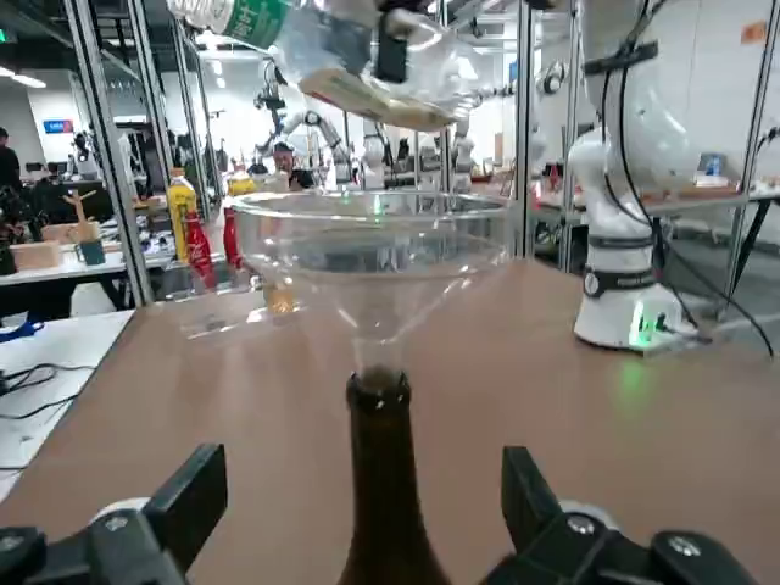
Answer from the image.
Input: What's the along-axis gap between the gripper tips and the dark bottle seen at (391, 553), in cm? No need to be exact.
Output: 7
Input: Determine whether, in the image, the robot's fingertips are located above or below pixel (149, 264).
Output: Below
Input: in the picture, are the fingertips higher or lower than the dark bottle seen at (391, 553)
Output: Higher
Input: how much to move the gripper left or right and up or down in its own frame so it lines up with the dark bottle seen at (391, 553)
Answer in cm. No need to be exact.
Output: 1 right and 8 down
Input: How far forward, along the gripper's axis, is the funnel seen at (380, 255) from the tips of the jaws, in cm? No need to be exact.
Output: 2
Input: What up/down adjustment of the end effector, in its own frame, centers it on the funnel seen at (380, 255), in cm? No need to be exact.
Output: 6 up
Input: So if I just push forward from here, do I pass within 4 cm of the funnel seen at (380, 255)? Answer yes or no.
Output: No
